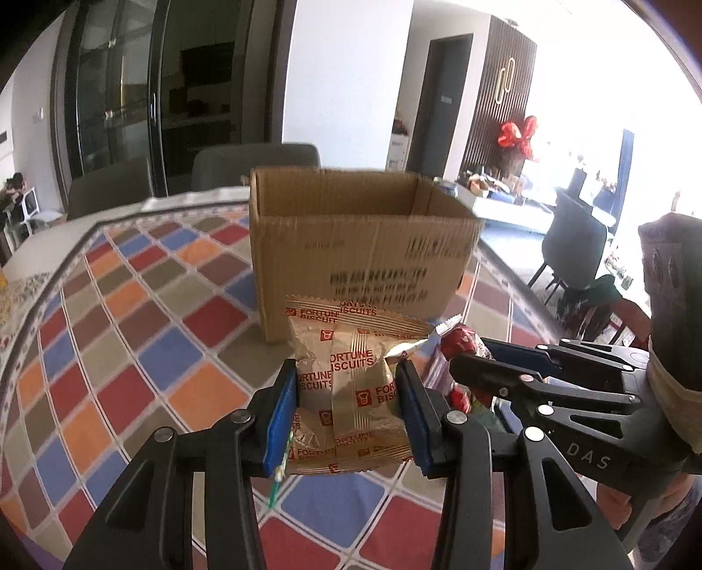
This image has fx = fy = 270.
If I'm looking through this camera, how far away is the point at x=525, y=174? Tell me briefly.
Looks like 2.3 metres.
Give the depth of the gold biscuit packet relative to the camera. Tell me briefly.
Estimated at 0.1 metres.
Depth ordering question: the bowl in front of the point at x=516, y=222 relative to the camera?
The camera can't see the bowl from here.
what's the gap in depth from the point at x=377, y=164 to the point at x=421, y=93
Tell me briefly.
1.2 metres farther.
